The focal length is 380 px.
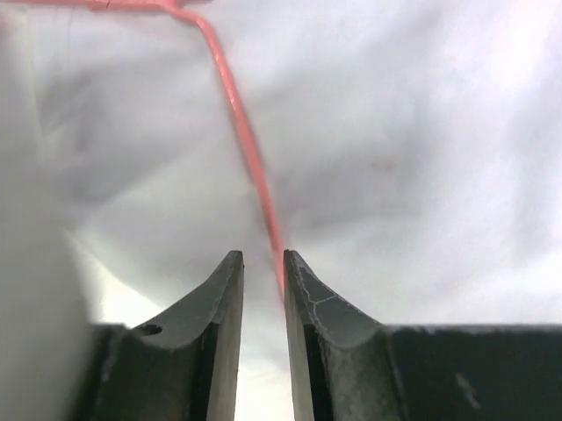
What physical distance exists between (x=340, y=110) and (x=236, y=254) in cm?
7.3

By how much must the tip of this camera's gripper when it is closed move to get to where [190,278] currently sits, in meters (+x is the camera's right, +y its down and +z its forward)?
(-0.035, 0.015, 0.027)

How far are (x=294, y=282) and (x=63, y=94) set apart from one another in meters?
0.133

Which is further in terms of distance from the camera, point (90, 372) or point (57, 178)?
point (57, 178)

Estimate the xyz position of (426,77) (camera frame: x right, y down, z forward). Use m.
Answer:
(0.058, -0.053, 0.153)

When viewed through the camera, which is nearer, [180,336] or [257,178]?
[180,336]

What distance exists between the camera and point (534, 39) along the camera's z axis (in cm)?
14.8

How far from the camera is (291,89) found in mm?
155

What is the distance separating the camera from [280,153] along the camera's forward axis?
161 mm

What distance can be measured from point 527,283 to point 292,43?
14.4cm

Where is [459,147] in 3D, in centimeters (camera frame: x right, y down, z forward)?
(7.3, -2.6, 15.8)

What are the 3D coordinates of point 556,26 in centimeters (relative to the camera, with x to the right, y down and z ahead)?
(10.4, -7.0, 14.7)

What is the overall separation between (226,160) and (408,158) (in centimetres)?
7.6

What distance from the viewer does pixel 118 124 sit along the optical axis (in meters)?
0.162

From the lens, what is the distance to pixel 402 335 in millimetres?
34

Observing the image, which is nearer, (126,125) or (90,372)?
(90,372)

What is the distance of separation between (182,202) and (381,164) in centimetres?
8.8

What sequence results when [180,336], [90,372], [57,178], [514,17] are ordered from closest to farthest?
[90,372] < [180,336] < [514,17] < [57,178]

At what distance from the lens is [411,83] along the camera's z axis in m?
0.153

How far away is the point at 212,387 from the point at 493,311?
0.155 m

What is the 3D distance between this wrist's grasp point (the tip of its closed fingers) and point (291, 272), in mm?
36

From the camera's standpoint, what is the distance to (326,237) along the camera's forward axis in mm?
168

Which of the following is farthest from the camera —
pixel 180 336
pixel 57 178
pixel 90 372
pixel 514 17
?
pixel 57 178

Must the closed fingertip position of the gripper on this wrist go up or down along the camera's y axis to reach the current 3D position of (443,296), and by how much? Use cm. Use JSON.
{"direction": "down", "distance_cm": 2.1}

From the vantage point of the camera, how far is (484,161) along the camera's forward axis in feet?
0.522

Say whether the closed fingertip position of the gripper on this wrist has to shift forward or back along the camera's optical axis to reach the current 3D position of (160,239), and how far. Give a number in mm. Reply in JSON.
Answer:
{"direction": "forward", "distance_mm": 24}

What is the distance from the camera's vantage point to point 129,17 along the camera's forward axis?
152 mm
